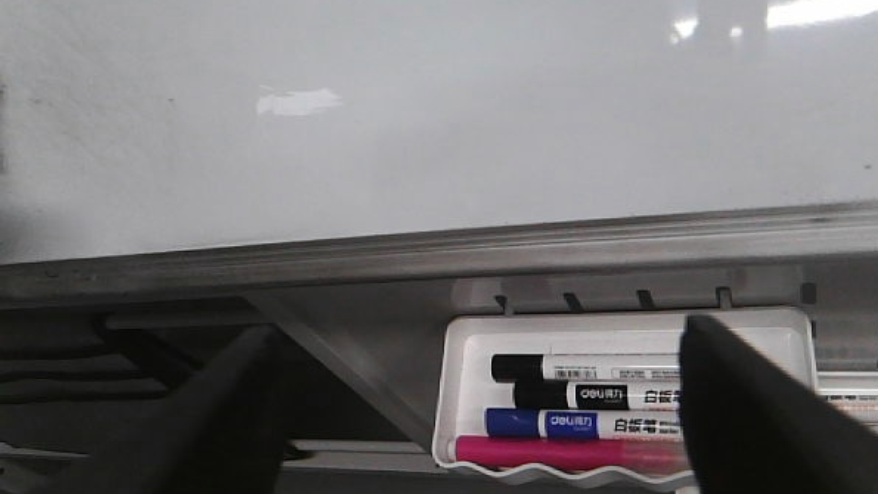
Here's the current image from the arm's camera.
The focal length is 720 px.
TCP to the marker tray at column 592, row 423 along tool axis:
21.0 cm.
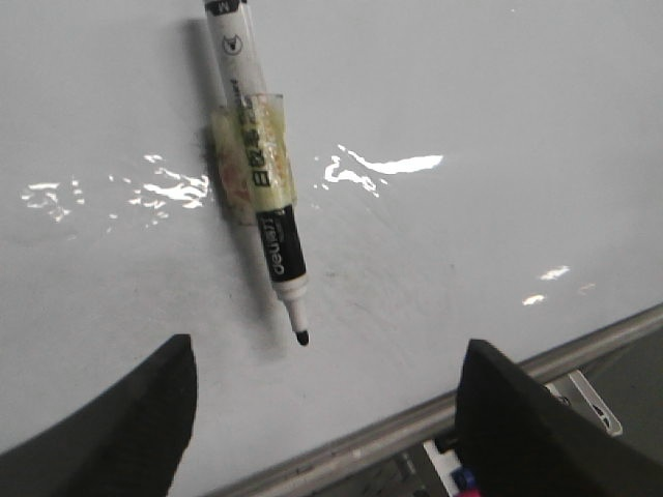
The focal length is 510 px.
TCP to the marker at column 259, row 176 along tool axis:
8.1 cm.
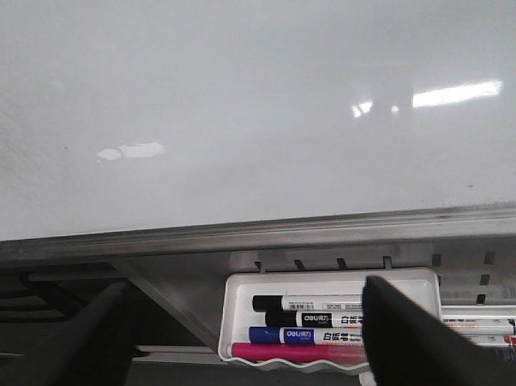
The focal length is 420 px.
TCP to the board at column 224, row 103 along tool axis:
16.9 cm.
